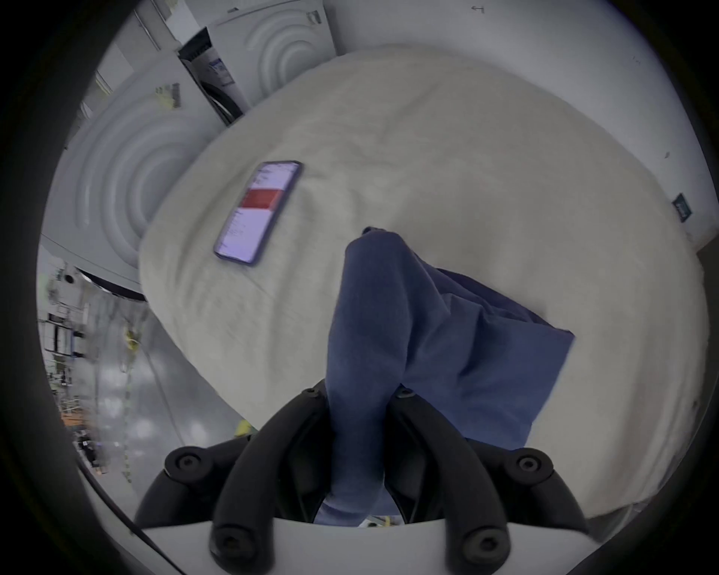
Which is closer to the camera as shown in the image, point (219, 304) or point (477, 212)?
point (477, 212)

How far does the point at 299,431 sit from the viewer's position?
0.063 m

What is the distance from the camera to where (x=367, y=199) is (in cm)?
21.3

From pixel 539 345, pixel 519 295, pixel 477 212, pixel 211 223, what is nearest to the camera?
pixel 539 345

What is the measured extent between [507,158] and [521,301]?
19.2 centimetres

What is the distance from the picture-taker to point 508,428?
0.424 feet

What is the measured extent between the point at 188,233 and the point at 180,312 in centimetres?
13.0

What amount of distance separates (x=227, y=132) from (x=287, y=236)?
40.4 cm

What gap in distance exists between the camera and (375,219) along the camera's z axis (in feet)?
0.673

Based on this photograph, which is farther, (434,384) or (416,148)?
(416,148)

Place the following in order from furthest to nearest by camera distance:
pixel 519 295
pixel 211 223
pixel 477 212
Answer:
1. pixel 211 223
2. pixel 477 212
3. pixel 519 295

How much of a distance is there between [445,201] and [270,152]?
0.273m

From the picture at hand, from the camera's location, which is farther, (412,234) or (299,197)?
(299,197)

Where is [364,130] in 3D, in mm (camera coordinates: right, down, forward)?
(5, -225, 247)

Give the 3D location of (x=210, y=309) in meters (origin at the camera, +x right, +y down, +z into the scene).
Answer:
(-0.187, 0.027, 0.221)

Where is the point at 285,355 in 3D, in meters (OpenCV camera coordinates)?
(-0.072, 0.065, 0.190)

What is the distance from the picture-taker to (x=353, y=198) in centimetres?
21.7

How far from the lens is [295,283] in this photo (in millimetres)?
206

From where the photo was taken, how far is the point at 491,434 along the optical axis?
0.132 m

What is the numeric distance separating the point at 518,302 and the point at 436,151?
7.81 inches

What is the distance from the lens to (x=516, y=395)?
0.134m

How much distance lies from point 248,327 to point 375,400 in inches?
6.89

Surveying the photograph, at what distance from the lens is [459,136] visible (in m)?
0.221
